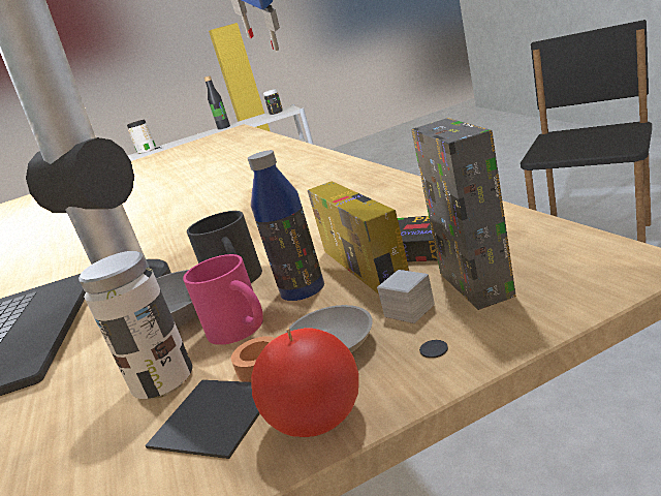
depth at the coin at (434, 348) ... 0.49 m
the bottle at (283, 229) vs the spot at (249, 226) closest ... the bottle at (283, 229)
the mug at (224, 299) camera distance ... 0.58 m
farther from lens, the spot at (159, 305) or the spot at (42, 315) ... the spot at (42, 315)
